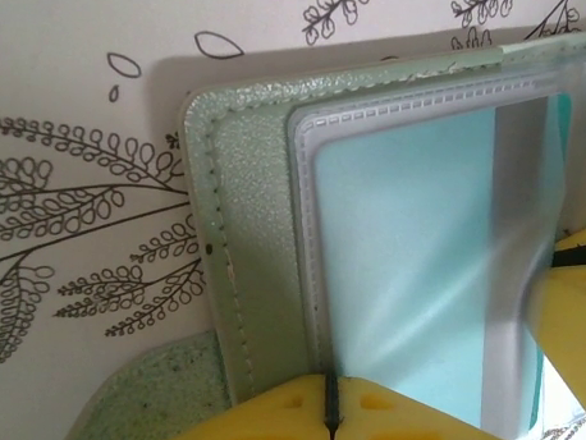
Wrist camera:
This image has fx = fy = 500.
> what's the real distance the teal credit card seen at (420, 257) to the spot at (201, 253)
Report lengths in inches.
Around 1.6 in
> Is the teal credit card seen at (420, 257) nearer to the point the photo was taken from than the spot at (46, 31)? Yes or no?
No
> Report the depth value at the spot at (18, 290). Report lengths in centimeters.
Around 7.1 cm
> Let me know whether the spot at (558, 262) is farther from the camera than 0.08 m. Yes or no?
Yes
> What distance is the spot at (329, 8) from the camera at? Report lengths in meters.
Around 0.076 m
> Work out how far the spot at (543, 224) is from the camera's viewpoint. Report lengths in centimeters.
Around 10.3 cm
